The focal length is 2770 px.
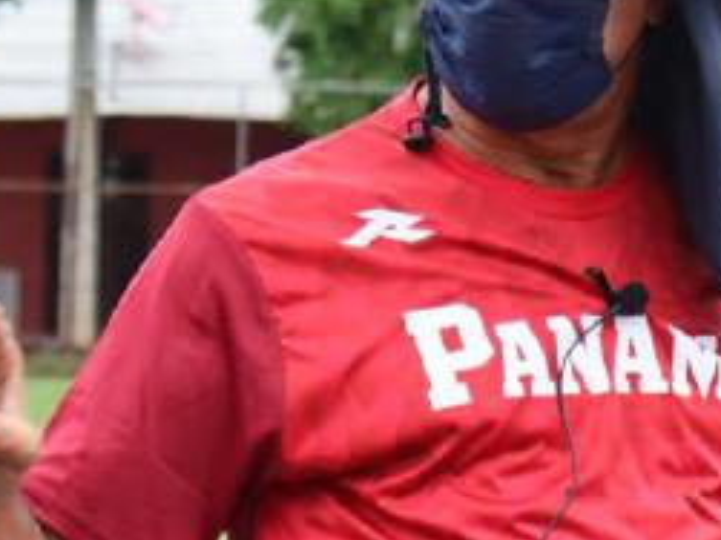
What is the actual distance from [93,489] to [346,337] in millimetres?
270

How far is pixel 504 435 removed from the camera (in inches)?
102

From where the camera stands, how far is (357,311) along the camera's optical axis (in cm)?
260

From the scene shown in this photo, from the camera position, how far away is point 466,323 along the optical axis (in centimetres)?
263

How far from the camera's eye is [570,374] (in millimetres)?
2633

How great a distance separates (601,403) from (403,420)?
0.21 m

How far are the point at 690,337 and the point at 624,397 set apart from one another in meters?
0.16

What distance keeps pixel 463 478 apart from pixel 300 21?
2757 cm

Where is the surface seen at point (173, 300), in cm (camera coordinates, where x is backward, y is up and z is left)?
(-259, -3, 17)

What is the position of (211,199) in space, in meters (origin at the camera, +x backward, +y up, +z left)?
(-2.63, 0.07, 0.14)

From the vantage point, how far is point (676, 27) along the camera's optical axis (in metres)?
2.91

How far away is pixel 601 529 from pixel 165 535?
407 millimetres

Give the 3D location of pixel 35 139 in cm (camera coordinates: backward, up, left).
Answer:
(-4206, 195, 482)

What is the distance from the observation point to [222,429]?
2580 mm

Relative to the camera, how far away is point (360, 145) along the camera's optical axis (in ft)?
9.08

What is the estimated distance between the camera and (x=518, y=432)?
259cm

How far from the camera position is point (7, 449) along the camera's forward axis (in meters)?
2.36

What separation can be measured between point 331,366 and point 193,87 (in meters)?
32.7
